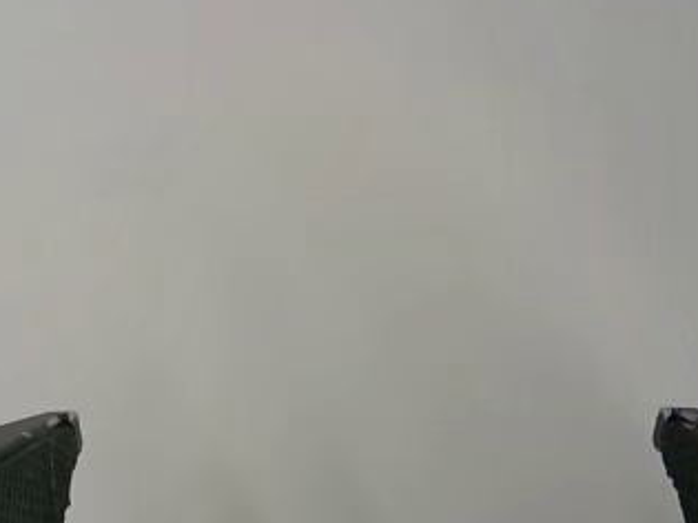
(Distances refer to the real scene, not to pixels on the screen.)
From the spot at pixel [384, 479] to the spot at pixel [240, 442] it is 26 millimeters.
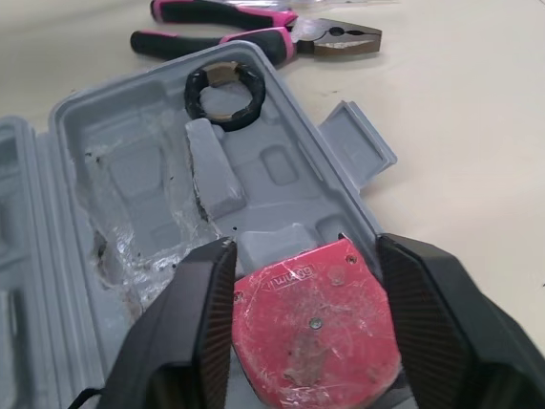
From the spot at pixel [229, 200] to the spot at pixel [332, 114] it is 63 millimeters.
